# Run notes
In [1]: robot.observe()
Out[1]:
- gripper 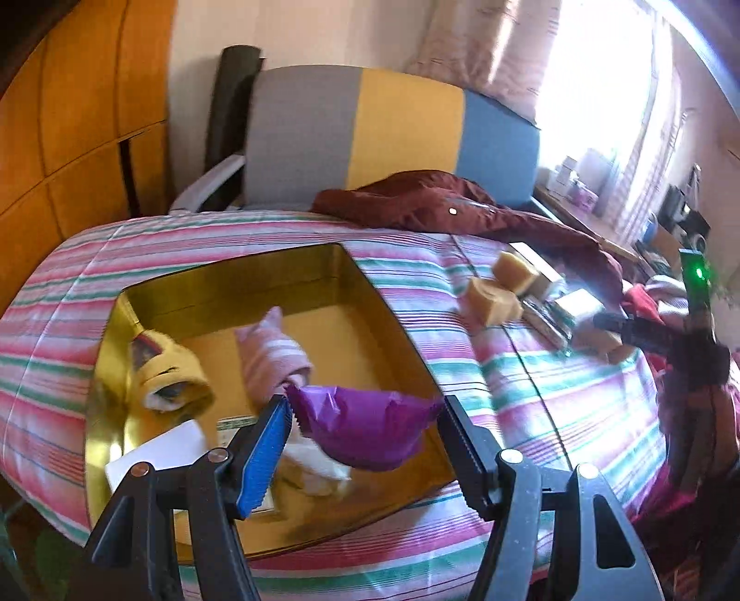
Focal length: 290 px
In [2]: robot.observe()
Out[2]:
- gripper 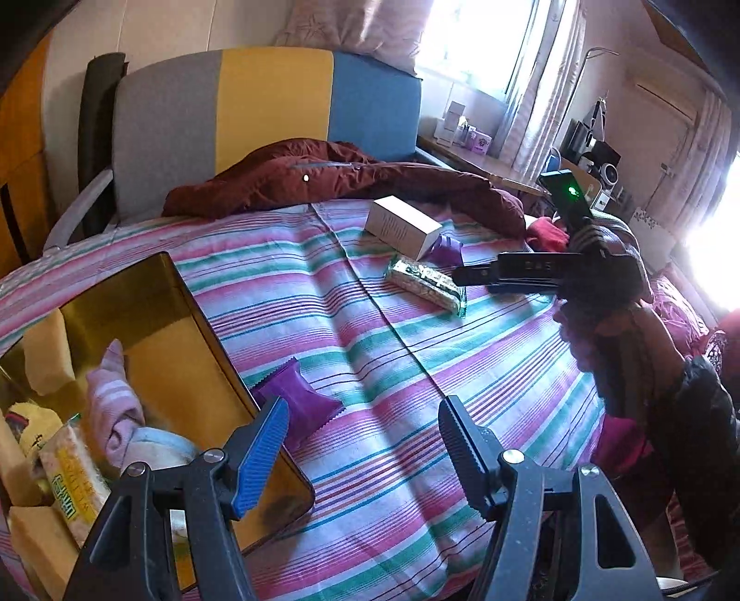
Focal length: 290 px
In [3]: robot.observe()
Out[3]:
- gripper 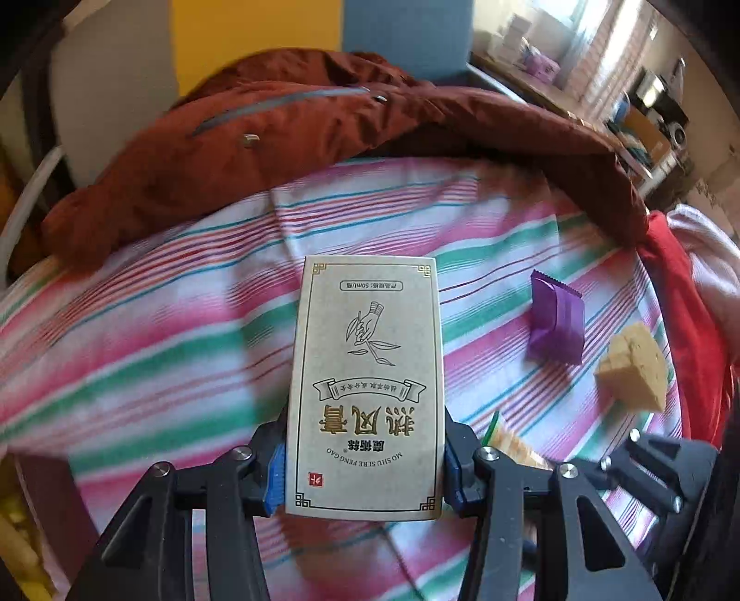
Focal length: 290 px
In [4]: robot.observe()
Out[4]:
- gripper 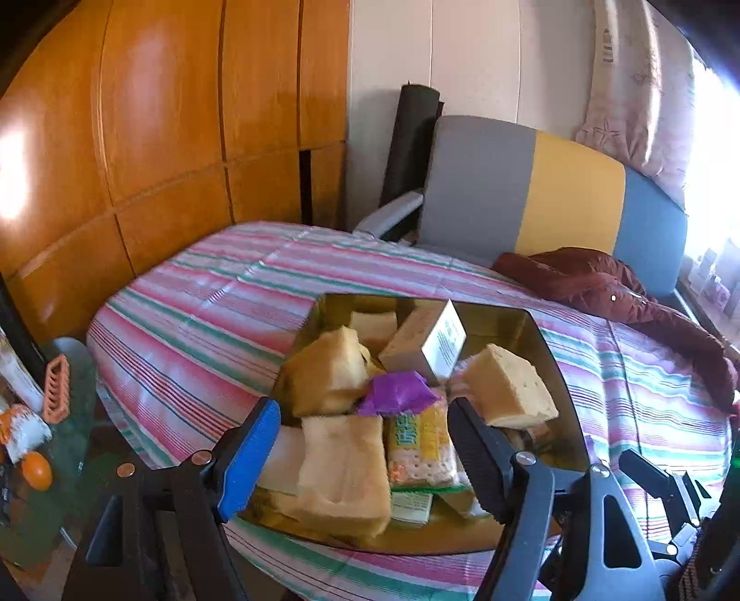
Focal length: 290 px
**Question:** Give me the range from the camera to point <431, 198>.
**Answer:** 97.3 centimetres

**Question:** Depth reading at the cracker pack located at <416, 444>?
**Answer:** 19.2 centimetres

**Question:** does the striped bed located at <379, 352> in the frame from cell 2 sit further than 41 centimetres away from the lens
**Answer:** no

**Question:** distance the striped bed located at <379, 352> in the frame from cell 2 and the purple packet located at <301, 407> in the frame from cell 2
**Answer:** 10.7 centimetres

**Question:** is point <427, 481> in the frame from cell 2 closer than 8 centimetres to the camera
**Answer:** no

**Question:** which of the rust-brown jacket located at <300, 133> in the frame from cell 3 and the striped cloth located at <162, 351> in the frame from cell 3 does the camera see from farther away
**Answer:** the rust-brown jacket

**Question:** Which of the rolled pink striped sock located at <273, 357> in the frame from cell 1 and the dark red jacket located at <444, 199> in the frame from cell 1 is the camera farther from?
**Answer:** the dark red jacket

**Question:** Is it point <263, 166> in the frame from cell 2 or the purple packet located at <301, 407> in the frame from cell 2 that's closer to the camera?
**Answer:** the purple packet located at <301, 407> in the frame from cell 2

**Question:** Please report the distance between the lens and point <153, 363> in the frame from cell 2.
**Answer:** 21.2 centimetres

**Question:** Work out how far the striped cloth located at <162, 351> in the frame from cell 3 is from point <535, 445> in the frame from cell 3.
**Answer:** 24.2 centimetres

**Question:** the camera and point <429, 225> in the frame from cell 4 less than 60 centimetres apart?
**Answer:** no

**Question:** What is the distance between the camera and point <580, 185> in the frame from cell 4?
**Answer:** 69.2 centimetres

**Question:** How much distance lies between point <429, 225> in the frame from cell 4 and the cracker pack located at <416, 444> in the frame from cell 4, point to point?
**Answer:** 96.6 centimetres

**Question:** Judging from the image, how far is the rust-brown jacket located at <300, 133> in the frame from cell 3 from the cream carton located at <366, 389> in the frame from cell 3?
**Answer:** 19.1 centimetres

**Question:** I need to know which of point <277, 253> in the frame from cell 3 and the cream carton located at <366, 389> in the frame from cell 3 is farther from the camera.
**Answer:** point <277, 253> in the frame from cell 3

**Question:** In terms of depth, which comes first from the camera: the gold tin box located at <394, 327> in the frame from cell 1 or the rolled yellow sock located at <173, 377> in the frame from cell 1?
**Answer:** the rolled yellow sock

